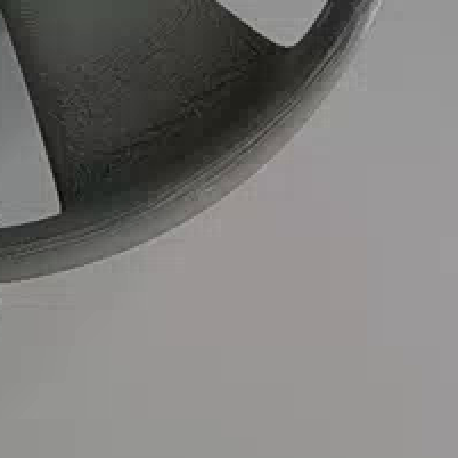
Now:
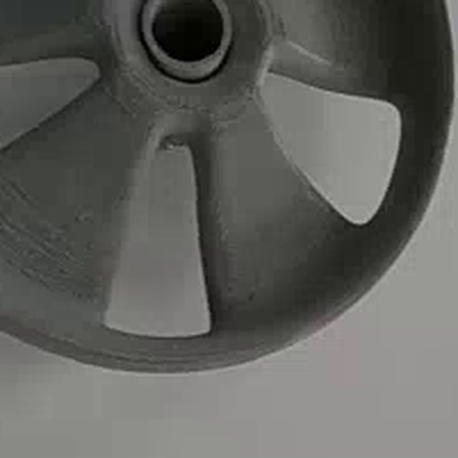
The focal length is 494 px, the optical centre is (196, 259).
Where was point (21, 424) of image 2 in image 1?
out of view
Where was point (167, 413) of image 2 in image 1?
[22, 339]
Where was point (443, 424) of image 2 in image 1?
[358, 392]
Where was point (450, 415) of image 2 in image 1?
[368, 382]
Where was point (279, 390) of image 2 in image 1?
[157, 329]
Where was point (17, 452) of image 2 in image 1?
out of view
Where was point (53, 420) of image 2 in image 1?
out of view
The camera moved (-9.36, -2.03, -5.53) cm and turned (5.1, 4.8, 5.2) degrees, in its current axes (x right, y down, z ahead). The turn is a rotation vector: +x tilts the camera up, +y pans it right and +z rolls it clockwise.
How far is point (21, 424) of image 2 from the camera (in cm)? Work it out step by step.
In image 1: out of view, so can't triangulate
Depth by eye ≈ 29.6 cm
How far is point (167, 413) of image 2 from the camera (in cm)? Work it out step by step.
In image 1: (22, 339)
Lens distortion: small
Corrected for the turn = (22, 339) rotated by (-5.1, -4.8, -5.2) degrees = (-20, 407)
Disparity in x = -20 − 167 = -187 px
Pixels from centre = -20 − 196 = -216 px
Depth = (focal length × move right − pixels from centre × move ahead) ÷ disparity = (494 × (-9.36) − (-216) × (-5.53)) ÷ (-187) = (-4623.84 − 1194.48) ÷ (-187) = -5818.32 ÷ (-187) = 31.1 cm
